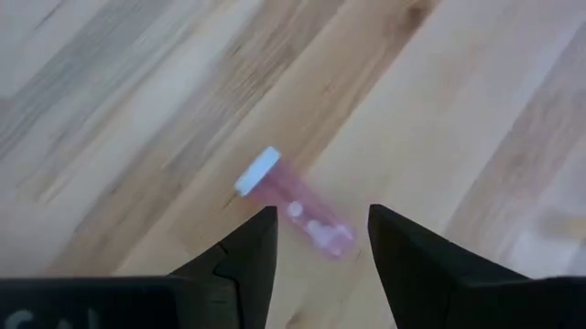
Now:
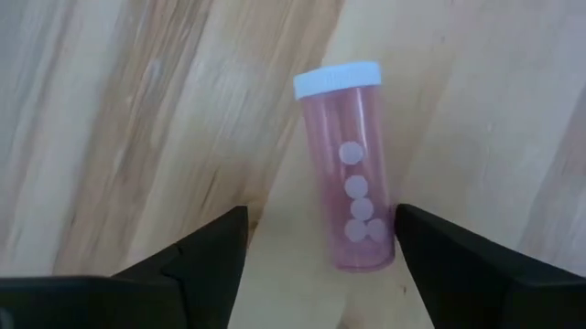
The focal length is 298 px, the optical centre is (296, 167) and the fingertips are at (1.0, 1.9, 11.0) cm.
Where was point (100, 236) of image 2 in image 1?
[130, 210]
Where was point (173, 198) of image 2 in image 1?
[203, 197]
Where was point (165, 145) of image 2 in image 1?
[210, 158]
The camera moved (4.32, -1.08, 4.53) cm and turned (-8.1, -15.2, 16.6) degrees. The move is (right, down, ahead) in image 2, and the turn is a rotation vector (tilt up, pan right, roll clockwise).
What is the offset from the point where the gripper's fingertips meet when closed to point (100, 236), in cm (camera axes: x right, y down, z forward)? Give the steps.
Match in image 1: (130, 210)
Lens distortion: small
With the camera's turn undone = (130, 210) rotated by (8.1, 15.2, -16.6) degrees = (234, 196)
Parallax in x = 234 − 100 = 134 px
Pixels from centre = 234 − 296 = -62 px
Depth = (focal length × move right − pixels from centre × move ahead) ÷ parallax = (298 × 4.32 − (-62) × 4.53) ÷ 134 = (1287.36 − (-280.86)) ÷ 134 = 1568.22 ÷ 134 = 11.7 cm
Right of the camera = (x − centre x) × depth ÷ focal length = (100 − 296) × 11.7 ÷ 298 = -7.7 cm
Down from the camera = (y − centre y) × depth ÷ focal length = (236 − 167) × 11.7 ÷ 298 = 2.7 cm
From the fingertips = (right, down, depth) − fingertips = (-7.7, 2.7, 11.7) − (1.0, 1.9, 11.0) = (-8.7, 0.8, 0.7) cm
If I closed now, would that point be between the fingertips? no
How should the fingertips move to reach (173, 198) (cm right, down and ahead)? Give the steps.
Match in image 1: (203, 197)
Lens distortion: small
With the camera's turn undone = (203, 197) rotated by (8.1, 15.2, -16.6) degrees = (290, 168)
Parallax in x = 290 − 173 = 117 px
Pixels from centre = 290 − 296 = -6 px
Depth = (focal length × move right − pixels from centre × move ahead) ÷ parallax = (298 × 4.32 − (-6) × 4.53) ÷ 117 = (1287.36 − (-27.18)) ÷ 117 = 1314.54 ÷ 117 = 11.2 cm
Right of the camera = (x − centre x) × depth ÷ focal length = (173 − 296) × 11.2 ÷ 298 = -4.6 cm
Down from the camera = (y − centre y) × depth ÷ focal length = (198 − 167) × 11.2 ÷ 298 = 1.2 cm
From the fingertips = (right, down, depth) − fingertips = (-4.6, 1.2, 11.2) − (1.0, 1.9, 11.0) = (-5.6, -0.7, 0.2) cm
If I closed now, would that point be between the fingertips? no
